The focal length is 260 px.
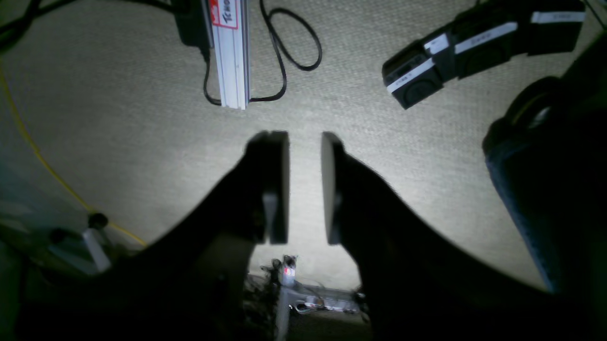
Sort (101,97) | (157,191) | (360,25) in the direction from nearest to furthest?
(360,25), (101,97), (157,191)

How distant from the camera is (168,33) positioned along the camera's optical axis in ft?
2.388

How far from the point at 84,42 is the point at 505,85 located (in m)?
1.228

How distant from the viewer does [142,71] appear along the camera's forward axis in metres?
0.816

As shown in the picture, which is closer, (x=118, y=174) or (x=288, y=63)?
(x=288, y=63)

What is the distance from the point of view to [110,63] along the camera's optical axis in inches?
31.85

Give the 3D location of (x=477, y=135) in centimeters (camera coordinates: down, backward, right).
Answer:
(-11.5, -83.0, 55.5)

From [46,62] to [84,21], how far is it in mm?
246

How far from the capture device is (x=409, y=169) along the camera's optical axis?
3.147ft

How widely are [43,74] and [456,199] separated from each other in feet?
5.105

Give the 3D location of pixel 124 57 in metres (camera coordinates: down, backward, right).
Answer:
(-0.349, -0.789, -0.550)

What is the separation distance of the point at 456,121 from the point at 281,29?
23.24 inches

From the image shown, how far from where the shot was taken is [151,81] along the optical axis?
32.96 inches

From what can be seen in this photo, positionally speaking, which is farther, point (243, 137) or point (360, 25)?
point (243, 137)

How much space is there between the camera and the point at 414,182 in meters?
1.002

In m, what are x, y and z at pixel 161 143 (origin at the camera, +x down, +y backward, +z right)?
(-0.108, -1.015, -0.559)

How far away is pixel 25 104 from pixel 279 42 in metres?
1.008

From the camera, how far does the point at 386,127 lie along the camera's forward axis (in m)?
0.849

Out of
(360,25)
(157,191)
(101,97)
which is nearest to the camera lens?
(360,25)

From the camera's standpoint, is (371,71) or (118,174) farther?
(118,174)

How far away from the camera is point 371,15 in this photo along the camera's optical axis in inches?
25.12

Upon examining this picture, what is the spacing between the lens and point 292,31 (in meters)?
0.683

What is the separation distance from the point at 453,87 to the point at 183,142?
3.083 feet
